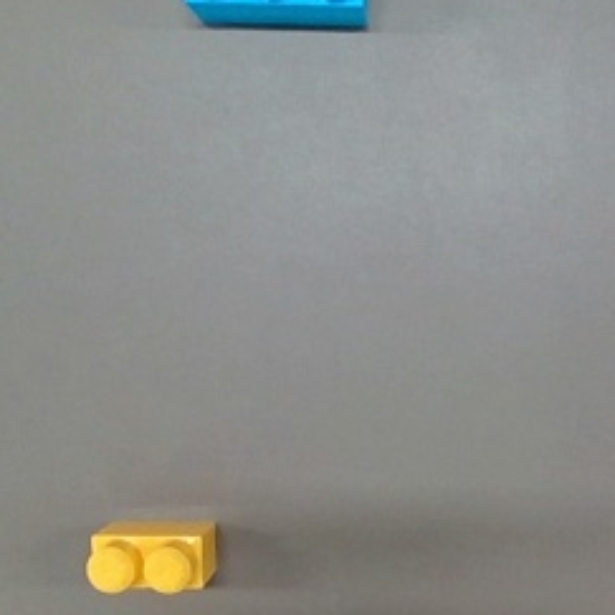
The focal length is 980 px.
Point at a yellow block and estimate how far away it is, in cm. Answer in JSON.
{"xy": [170, 558], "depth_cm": 52.9}
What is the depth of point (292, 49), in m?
0.547
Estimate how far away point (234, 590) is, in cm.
59.1
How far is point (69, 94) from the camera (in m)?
0.550
